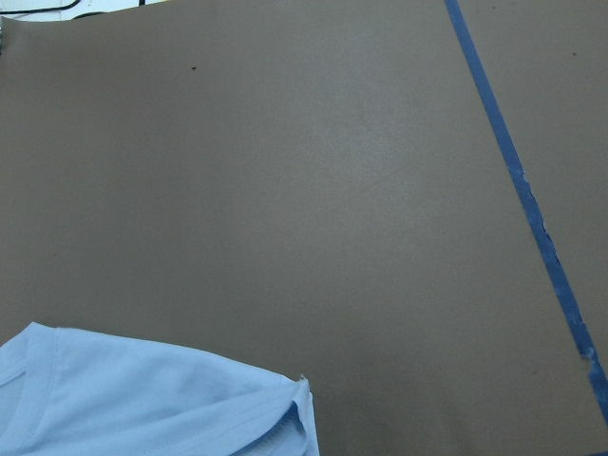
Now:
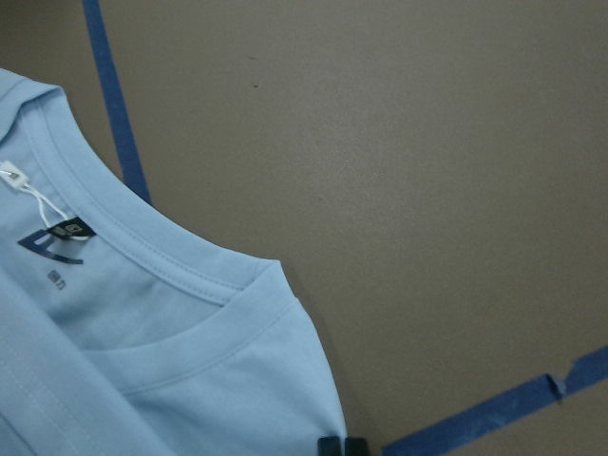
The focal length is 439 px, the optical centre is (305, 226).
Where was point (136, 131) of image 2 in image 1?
out of view
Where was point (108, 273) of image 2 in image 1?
out of view
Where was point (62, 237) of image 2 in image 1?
out of view
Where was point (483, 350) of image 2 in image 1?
out of view
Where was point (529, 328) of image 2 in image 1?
out of view
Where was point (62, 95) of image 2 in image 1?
out of view
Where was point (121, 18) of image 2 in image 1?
out of view
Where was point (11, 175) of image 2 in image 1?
out of view
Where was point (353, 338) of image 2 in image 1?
out of view
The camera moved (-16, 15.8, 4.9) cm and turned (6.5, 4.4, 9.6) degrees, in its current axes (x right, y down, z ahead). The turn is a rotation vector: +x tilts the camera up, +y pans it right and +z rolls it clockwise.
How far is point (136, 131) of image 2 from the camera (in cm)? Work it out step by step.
Match in image 1: out of view, so can't triangulate
Estimated depth ≈ 22.9 cm
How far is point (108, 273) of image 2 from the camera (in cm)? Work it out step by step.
Match in image 1: out of view, so can't triangulate
Estimated depth ≈ 19.4 cm
